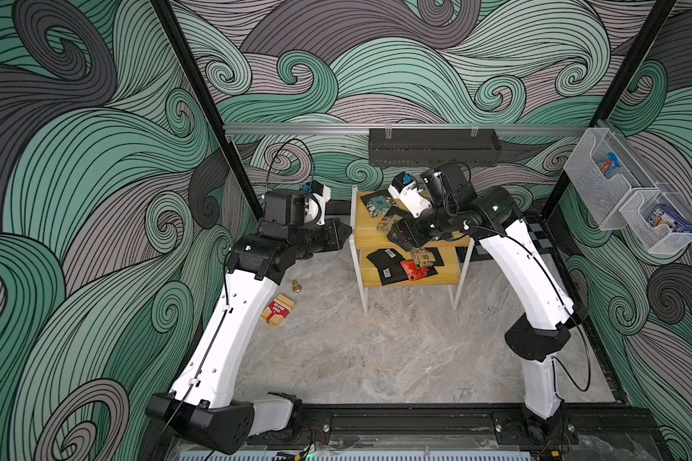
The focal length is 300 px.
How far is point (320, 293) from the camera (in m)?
1.007
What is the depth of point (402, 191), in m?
0.595
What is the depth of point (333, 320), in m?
0.946
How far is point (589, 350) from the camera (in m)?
0.883
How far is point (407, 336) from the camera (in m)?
0.912
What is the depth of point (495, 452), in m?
0.724
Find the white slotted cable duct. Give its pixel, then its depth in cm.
(446, 459), 71.0 cm
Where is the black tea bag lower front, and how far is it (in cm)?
(395, 272), 86.0 cm
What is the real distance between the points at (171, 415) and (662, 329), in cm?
102.1
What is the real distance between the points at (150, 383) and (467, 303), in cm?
87.2
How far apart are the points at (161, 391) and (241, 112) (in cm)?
80.9
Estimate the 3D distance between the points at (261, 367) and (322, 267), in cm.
36.9
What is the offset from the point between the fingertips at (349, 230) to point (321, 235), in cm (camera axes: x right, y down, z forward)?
-4.1, 1.3, -11.0
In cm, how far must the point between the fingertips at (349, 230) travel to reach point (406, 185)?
18.7
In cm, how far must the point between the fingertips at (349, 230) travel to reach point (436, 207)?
22.6
